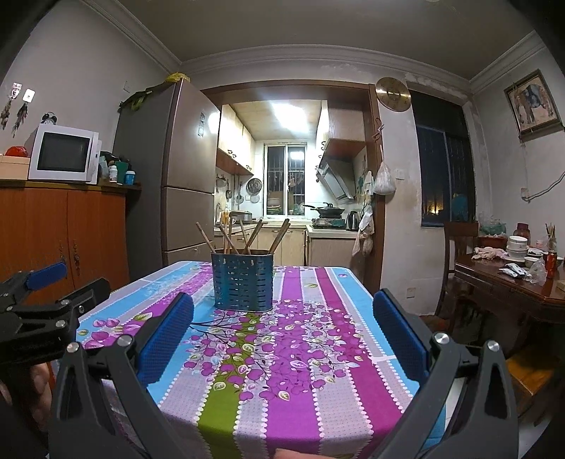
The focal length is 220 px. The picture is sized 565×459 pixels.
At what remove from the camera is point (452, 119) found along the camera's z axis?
1.50m

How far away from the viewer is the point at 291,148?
149.56 inches

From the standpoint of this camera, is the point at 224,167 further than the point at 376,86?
Yes

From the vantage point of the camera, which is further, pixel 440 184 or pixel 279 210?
pixel 279 210

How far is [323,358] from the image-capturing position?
0.31 m

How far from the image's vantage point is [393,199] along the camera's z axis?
1.54m

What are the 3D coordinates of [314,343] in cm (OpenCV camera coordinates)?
(5.7, 20.2, 35.9)

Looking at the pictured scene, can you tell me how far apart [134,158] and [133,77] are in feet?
2.69

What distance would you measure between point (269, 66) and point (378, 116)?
1.05 m

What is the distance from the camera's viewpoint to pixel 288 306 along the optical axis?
521 mm

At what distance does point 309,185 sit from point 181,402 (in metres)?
3.77

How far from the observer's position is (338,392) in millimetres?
229

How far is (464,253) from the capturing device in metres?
1.45

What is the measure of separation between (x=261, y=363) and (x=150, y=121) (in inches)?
54.49

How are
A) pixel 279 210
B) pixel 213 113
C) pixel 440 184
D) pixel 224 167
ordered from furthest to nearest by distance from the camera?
pixel 279 210, pixel 224 167, pixel 440 184, pixel 213 113

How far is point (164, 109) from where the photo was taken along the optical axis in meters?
0.99

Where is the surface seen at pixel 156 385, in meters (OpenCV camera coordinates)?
(-0.178, 0.214, 0.209)
